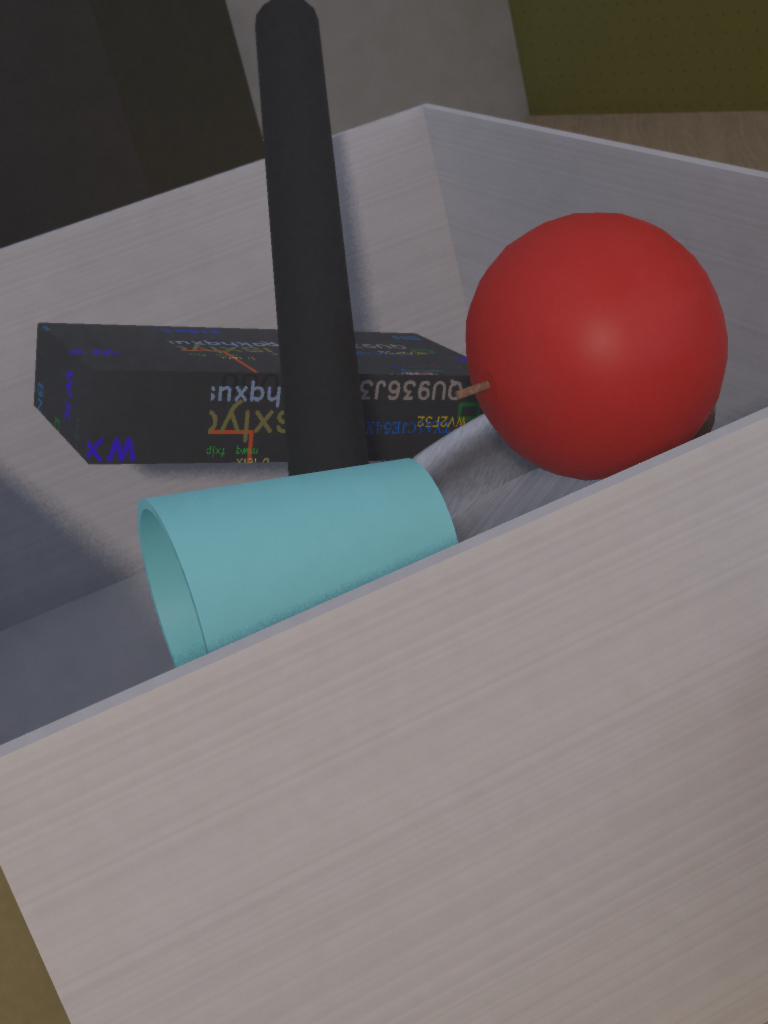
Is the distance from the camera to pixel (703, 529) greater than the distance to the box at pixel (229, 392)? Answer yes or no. No.
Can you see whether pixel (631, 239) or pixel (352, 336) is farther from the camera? Pixel (352, 336).
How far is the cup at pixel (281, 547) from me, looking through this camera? 39.8 centimeters.
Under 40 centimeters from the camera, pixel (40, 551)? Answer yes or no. No.
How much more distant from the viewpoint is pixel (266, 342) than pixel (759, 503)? 27.9 centimeters.
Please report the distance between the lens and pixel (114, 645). 65.9 centimeters.
